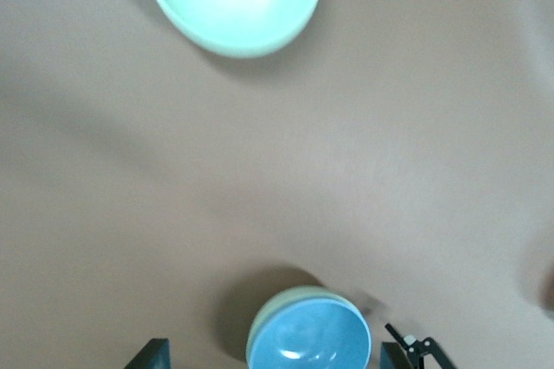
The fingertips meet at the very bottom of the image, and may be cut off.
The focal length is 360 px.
What's the forward offset of the blue bowl @ (x=308, y=351) from the fingertips along the tool axis?
Answer: Around 9.8 inches
can u tell if the blue bowl @ (x=308, y=351) is left or right of gripper
Answer: Right
